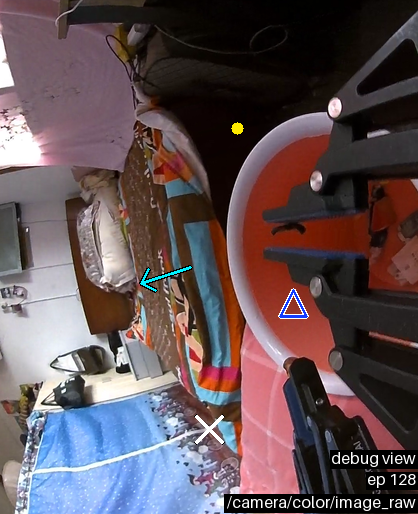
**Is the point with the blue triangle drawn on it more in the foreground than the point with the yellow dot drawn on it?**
Yep.

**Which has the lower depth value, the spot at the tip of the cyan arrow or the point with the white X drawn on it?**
point with the white X drawn on it

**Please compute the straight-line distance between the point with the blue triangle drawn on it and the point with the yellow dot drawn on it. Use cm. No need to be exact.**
53

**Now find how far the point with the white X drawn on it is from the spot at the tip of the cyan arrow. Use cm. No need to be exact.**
107

